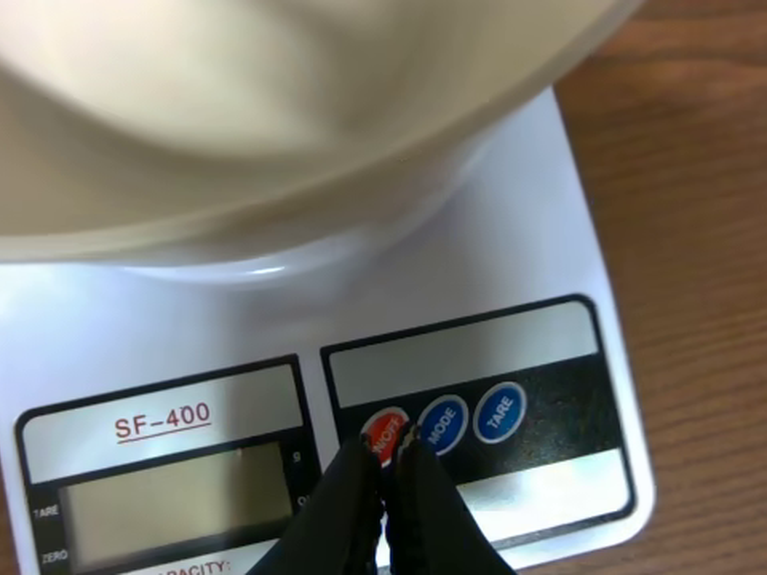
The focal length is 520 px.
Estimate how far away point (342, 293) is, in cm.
12.5
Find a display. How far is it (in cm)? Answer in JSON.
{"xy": [139, 511], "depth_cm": 12.0}
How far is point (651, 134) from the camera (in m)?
0.157
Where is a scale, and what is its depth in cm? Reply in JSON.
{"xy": [186, 390], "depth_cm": 12.2}
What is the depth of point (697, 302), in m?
0.148
